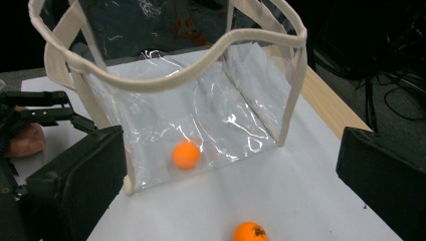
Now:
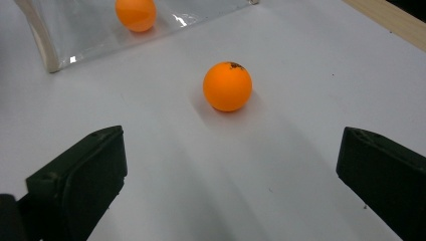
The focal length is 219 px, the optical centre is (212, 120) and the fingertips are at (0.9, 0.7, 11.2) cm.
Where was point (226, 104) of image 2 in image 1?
out of view
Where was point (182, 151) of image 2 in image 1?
out of view
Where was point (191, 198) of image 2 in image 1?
out of view
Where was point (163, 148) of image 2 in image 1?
out of view
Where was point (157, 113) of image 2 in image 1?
out of view
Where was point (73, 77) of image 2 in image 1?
[143, 201]
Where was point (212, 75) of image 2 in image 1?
[240, 236]
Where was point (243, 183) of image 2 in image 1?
out of view
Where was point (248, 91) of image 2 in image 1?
out of view
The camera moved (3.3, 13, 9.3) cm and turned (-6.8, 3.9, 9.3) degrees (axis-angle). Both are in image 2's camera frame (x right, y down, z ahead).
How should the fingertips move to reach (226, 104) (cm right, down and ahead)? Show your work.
In image 1: out of view, so can't triangulate
Depth by eye ≈ 17.0 cm
Right of the camera = (x - centre x) · depth / focal length = (226 - 212) · 17.0 / 219 = 1.1 cm
Down from the camera = (y - centre y) · depth / focal length = (104 - 120) · 17.0 / 219 = -1.2 cm
From the fingertips = (right, down, depth) - fingertips = (1.1, -1.2, 17.0) - (0.9, 0.7, 11.2) = (0.2, -1.9, 5.8) cm
Between the fingers? no
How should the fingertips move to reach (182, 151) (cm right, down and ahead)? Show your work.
In image 1: out of view, so can't triangulate
Depth by eye ≈ 16.8 cm
Right of the camera = (x - centre x) · depth / focal length = (182 - 212) · 16.8 / 219 = -2.3 cm
Down from the camera = (y - centre y) · depth / focal length = (151 - 120) · 16.8 / 219 = 2.4 cm
From the fingertips = (right, down, depth) - fingertips = (-2.3, 2.4, 16.8) - (0.9, 0.7, 11.2) = (-3.2, 1.7, 5.6) cm
Between the fingers? no
